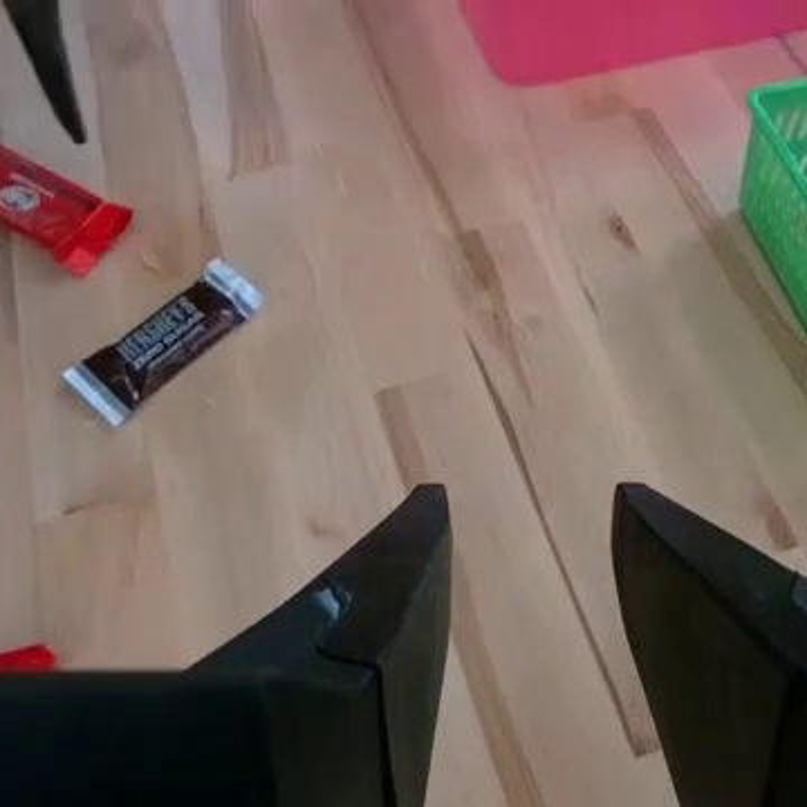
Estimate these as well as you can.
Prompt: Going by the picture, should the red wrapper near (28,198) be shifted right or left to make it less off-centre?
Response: Right

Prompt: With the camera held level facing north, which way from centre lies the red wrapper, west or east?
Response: West

